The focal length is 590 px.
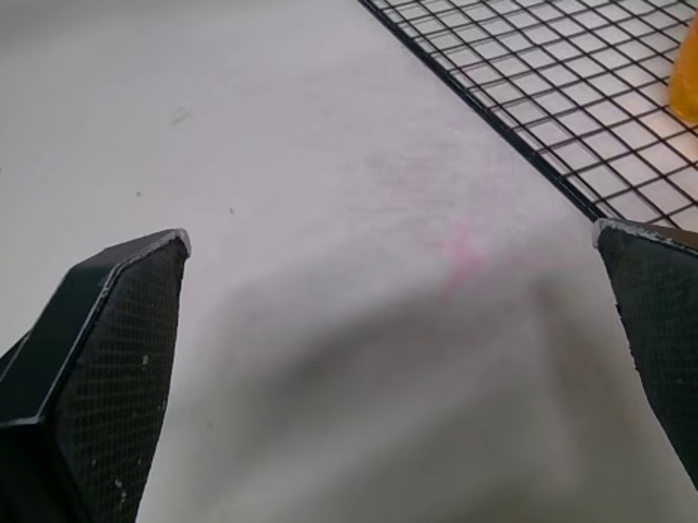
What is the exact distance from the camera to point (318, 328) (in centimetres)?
14.4

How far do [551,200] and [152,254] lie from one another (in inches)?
4.92

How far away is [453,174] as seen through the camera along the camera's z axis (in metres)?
0.179

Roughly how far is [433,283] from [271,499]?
0.065 meters

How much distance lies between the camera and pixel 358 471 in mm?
123

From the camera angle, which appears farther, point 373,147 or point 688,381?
point 373,147

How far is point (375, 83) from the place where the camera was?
0.208 metres

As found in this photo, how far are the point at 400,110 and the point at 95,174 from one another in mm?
101

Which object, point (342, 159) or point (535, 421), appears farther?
point (342, 159)

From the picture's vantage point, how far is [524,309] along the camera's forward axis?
0.148m

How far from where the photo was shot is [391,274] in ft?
0.505

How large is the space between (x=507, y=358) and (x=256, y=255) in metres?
0.068

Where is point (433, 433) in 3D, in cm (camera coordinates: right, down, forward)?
(1.8, 3.6, 12.8)

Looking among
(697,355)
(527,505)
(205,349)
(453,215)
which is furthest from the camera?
(453,215)

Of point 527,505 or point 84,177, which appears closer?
point 527,505

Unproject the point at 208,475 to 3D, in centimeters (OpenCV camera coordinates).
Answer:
(-2.9, 4.3, 12.1)

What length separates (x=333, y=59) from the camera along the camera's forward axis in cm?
21.7

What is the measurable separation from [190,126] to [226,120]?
0.012 metres

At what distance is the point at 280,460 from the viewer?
0.124 m

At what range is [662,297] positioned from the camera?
0.279 feet

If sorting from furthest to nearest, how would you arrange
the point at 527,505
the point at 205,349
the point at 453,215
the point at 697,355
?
1. the point at 453,215
2. the point at 205,349
3. the point at 527,505
4. the point at 697,355

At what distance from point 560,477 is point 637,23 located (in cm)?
19.4

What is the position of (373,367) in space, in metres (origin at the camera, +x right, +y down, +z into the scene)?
(0.006, 0.024, 0.137)
